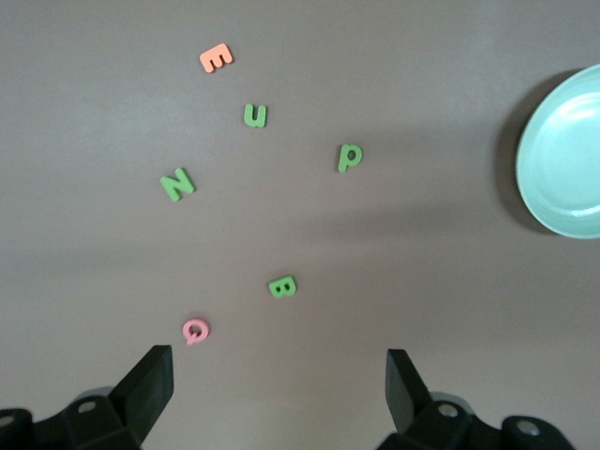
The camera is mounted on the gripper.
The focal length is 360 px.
**Question:** If rows were numbered upward starting from the bottom edge, which of the small green foam letter near <178, 185> or the orange letter near <219, 55> would be in a lower-numbered row?
[A] the orange letter [B] the small green foam letter
**Answer:** [B] the small green foam letter

**Question:** Would shifting the gripper slightly rightward, as seen by the camera, bring it nearer to the orange letter near <219, 55>?
[A] no [B] yes
**Answer:** [A] no

